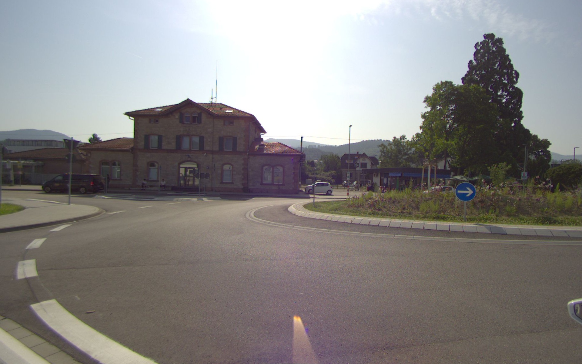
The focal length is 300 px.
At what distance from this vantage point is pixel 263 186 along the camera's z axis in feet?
117

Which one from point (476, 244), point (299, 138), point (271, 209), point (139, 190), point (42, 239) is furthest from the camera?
point (299, 138)

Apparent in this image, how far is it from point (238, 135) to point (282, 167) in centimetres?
637

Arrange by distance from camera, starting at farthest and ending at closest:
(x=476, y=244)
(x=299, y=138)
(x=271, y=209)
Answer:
(x=299, y=138), (x=271, y=209), (x=476, y=244)

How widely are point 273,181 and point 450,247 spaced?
29660 millimetres

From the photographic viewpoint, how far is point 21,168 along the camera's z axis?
4180cm

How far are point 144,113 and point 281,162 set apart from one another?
16939mm

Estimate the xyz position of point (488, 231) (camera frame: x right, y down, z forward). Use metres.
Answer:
(5.42, 1.25, 8.29)

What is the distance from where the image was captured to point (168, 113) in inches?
1384

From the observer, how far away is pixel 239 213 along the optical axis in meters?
14.6

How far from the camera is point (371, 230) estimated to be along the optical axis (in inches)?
345

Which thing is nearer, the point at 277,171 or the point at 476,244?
the point at 476,244

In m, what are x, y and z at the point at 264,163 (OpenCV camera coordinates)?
(-3.44, -2.38, 35.56)

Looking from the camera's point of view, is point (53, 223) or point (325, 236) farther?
point (53, 223)

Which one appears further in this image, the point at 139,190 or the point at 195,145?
the point at 195,145

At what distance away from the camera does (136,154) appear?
3561 cm

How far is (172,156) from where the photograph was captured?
35.4 m

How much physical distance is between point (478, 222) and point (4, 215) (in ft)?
55.6

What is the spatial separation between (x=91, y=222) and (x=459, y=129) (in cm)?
4993

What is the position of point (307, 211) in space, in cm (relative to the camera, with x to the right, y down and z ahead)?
(63, 118, 1346)

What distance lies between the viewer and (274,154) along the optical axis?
1394 inches

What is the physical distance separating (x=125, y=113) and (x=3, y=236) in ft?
99.9

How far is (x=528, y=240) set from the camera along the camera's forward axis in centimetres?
729
